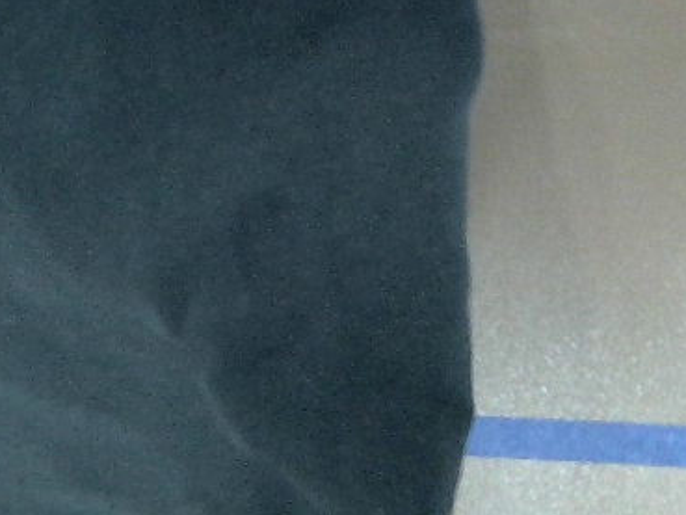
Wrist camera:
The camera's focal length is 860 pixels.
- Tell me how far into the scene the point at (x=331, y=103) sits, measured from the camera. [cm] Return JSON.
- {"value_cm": 14.1}
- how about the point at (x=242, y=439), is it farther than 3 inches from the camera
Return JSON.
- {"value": true}
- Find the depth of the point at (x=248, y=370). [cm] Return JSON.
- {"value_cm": 16.0}
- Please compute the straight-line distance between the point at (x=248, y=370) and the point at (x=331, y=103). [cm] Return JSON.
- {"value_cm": 5.3}
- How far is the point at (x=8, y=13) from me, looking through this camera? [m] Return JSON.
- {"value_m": 0.142}
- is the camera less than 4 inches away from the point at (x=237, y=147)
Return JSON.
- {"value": false}
